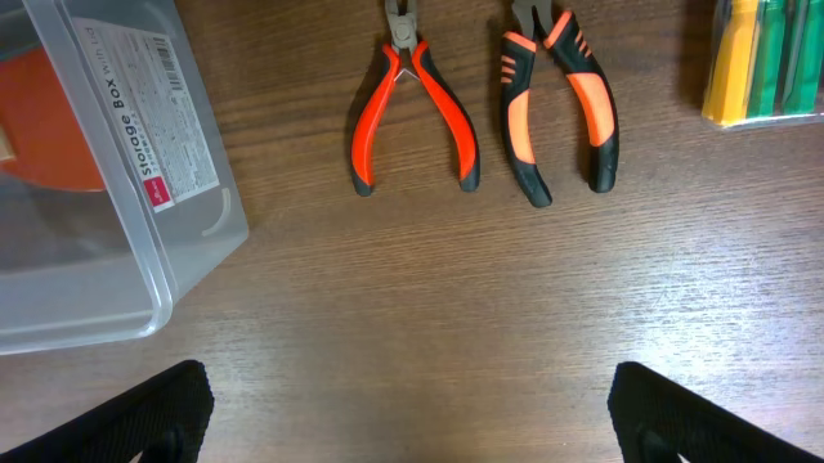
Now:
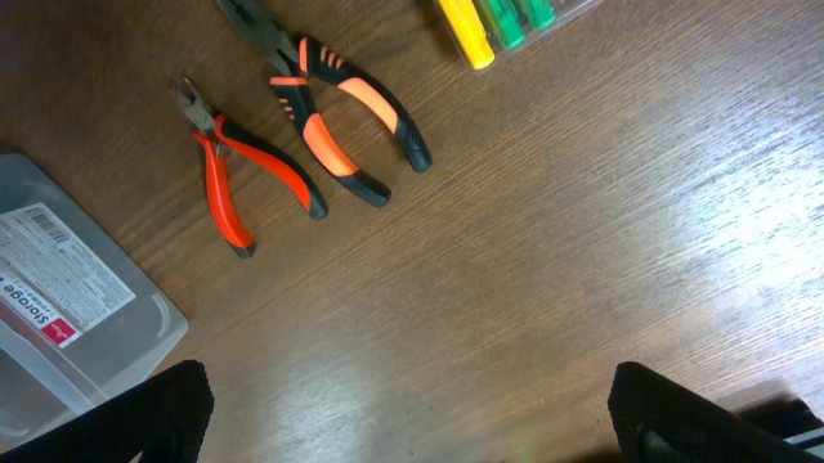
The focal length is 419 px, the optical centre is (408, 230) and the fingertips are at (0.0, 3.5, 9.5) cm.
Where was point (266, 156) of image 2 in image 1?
[451, 105]
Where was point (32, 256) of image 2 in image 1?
[150, 93]
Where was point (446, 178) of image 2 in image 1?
[607, 206]
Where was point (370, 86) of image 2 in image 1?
[605, 90]
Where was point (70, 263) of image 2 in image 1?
[178, 118]
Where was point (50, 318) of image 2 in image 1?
[153, 173]
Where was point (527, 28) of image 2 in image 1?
[776, 108]
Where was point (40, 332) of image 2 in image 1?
[141, 185]
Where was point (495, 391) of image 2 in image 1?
[525, 419]
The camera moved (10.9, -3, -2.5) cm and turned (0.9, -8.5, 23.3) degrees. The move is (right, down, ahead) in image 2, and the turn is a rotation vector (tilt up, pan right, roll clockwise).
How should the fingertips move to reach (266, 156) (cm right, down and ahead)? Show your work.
Same point in image 1: (451, 105)
Lens distortion: small
Corrected for the turn = (451, 105) rotated by (-0.9, 8.5, -23.3) degrees = (460, 90)
Parallax in x = 460 − 266 = 194 px
Pixels from centre = 460 − 408 = 52 px
Depth = (focal length × move right − pixels from centre × move ahead) / parallax = (419 × 10.9 − 52 × (-2.5)) / 194 = (4567.1 − (-130)) / 194 = 4697.1 / 194 = 24.2 cm
Right of the camera = (x − centre x) × depth / focal length = (266 − 408) × 24.2 / 419 = -8.2 cm
Down from the camera = (y − centre y) × depth / focal length = (156 − 230) × 24.2 / 419 = -4.3 cm
From the fingertips = (right, down, depth) − fingertips = (-8.2, -4.3, 24.2) − (0.0, 3.5, 9.5) = (-8.2, -7.8, 14.7) cm
Between the fingers? no
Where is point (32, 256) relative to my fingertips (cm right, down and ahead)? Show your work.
Same point in image 1: (150, 93)
Lens distortion: small
Corrected for the turn = (150, 93) rotated by (-0.9, 8.5, -23.3) degrees = (200, 203)
Parallax in x = 200 − 32 = 168 px
Pixels from centre = 200 − 408 = -208 px
Depth = (focal length × move right − pixels from centre × move ahead) / parallax = (419 × 10.9 − (-208) × (-2.5)) / 168 = (4567.1 − 520) / 168 = 4047.1 / 168 = 24.1 cm
Right of the camera ≈ -21.9 cm
Down from the camera ≈ 1.5 cm
From the fingertips = (right, down, depth) − fingertips = (-21.9, 1.5, 24.1) − (0.0, 3.5, 9.5) = (-21.9, -2.0, 14.6) cm
Between the fingers? no
